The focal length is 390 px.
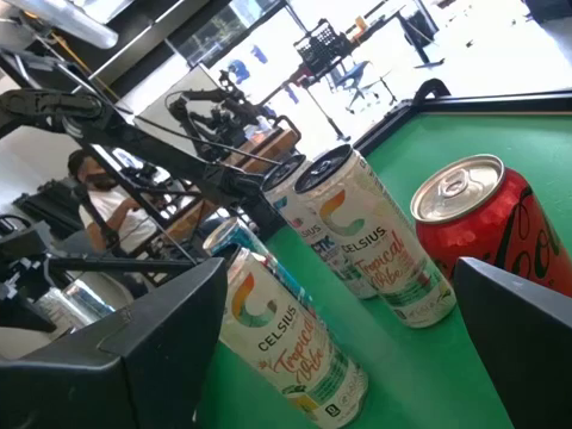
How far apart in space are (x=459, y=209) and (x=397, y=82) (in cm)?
358.9

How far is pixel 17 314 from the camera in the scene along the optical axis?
1.710ft

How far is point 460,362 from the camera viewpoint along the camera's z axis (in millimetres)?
273

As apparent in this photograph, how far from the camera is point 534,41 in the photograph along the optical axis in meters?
2.694

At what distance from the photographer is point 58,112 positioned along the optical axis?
0.595 m

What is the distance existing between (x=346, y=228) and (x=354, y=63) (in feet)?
11.418

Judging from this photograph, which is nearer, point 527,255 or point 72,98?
point 527,255

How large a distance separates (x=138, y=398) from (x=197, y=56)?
4.024 metres

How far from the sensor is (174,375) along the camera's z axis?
77 mm

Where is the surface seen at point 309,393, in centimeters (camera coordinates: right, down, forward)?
(1.8, 13.3, 28.5)

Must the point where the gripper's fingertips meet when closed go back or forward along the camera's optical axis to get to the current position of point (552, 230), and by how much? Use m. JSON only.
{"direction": "forward", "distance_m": 0.093}

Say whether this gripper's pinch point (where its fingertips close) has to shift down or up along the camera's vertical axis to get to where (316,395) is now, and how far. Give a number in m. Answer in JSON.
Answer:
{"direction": "down", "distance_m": 0.116}

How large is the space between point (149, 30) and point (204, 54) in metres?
0.546

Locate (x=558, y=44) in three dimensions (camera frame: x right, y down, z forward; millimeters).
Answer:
(1791, -1118, 2396)

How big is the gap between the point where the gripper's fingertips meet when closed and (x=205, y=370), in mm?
44

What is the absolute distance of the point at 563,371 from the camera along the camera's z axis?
0.064 m

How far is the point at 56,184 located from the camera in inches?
128.30

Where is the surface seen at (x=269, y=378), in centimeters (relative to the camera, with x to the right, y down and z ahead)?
(-1.1, 12.0, 28.3)

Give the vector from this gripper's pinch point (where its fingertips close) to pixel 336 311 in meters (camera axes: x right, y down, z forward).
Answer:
(0.039, 0.089, 0.321)

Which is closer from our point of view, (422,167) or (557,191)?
(557,191)

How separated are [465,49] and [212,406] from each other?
3859 millimetres

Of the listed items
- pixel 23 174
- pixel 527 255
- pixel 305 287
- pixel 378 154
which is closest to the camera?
pixel 527 255

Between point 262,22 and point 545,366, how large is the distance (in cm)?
389.4

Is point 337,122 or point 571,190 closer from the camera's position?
point 571,190

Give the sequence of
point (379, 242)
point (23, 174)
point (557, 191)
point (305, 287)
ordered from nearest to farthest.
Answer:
point (379, 242), point (557, 191), point (305, 287), point (23, 174)

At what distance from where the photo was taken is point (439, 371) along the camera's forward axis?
0.919ft

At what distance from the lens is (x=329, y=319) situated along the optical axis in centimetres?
42.5
